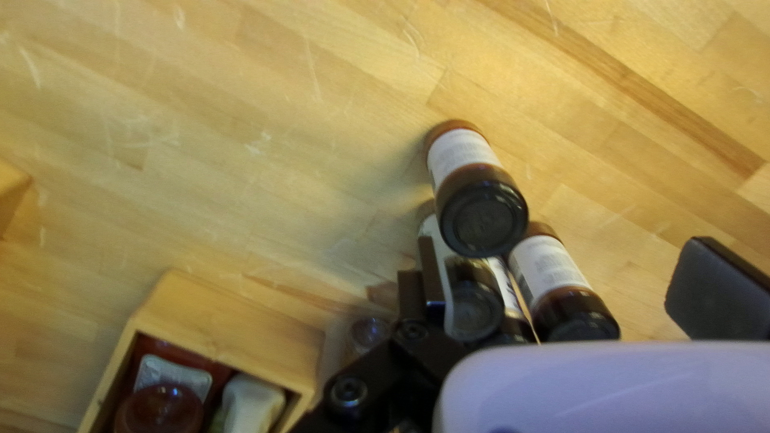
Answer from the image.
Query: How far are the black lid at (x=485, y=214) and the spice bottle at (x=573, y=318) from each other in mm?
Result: Around 94 mm
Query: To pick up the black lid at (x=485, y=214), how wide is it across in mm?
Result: Around 43 mm
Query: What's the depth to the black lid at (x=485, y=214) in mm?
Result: Around 205 mm
